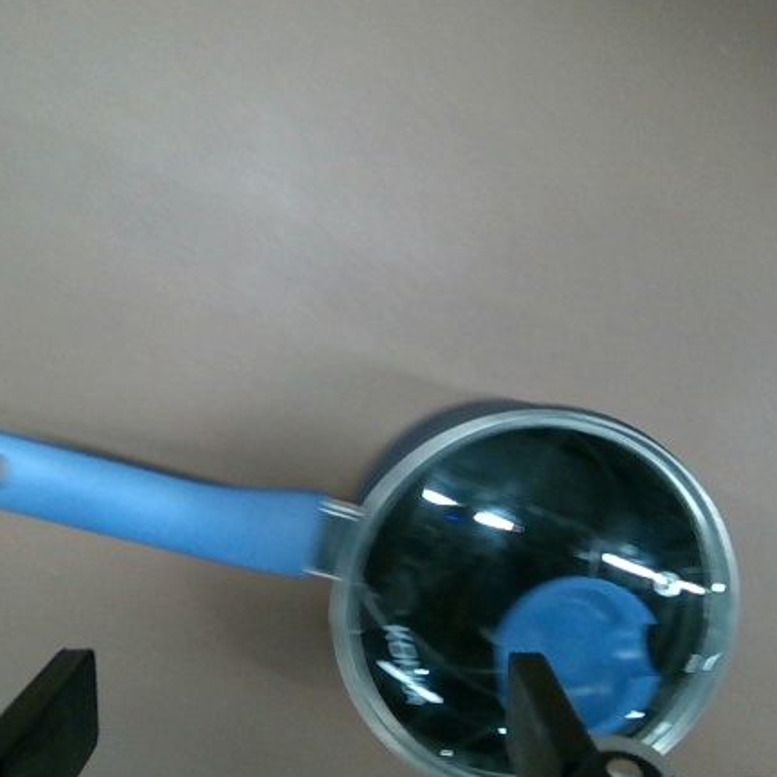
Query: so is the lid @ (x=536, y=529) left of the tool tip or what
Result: no
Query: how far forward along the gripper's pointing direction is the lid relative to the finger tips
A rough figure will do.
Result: 16 centimeters
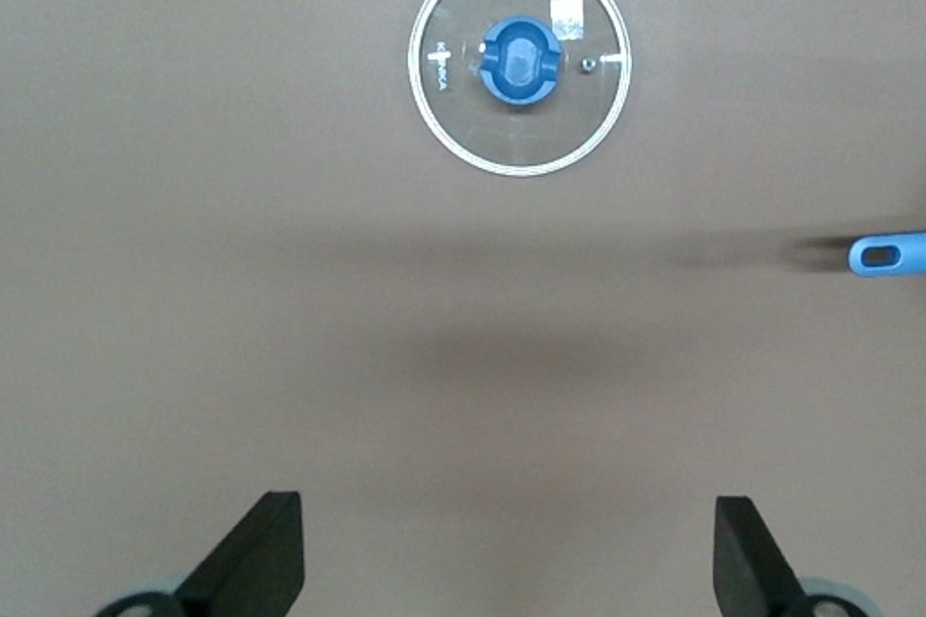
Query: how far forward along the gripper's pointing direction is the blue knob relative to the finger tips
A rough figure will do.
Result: 35 centimeters
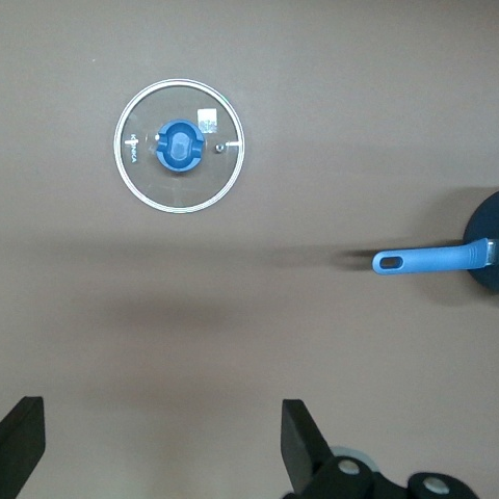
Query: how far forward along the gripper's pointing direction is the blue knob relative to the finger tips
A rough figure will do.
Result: 34 centimeters
